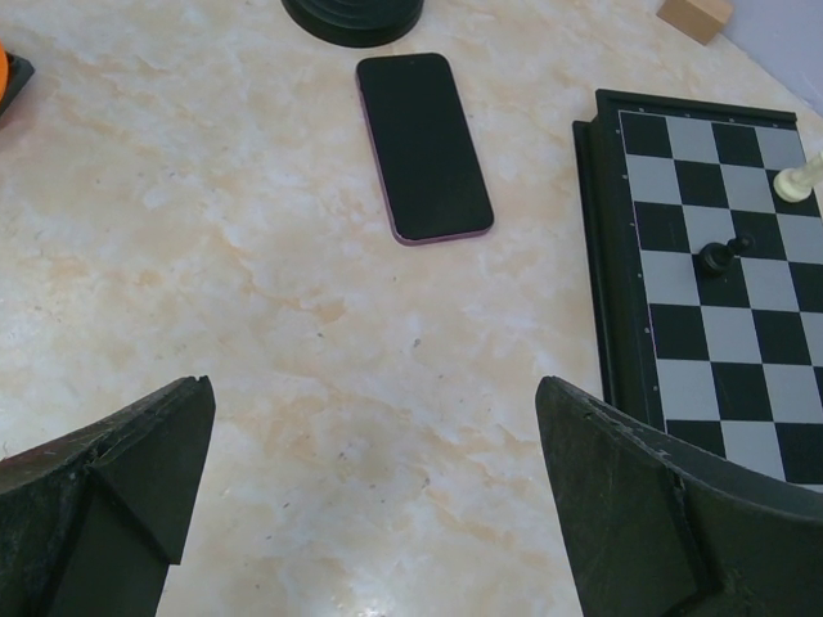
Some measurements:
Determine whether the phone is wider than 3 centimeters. yes
